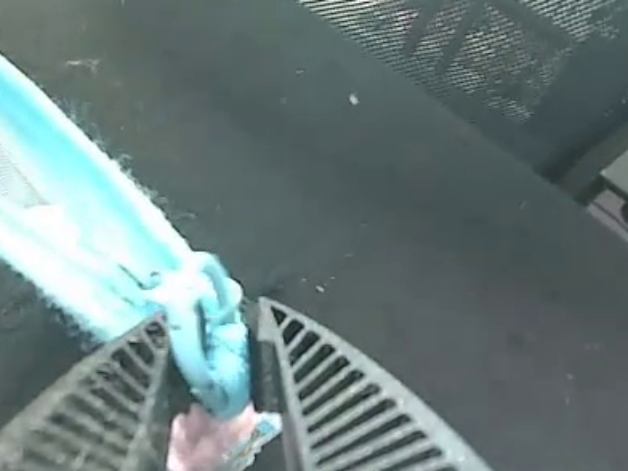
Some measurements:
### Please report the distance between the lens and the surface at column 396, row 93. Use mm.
485

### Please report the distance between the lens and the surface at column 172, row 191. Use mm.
386

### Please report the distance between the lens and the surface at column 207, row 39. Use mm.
470

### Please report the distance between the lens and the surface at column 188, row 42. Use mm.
462

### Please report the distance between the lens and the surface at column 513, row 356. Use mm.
383

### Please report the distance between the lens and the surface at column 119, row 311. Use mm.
178

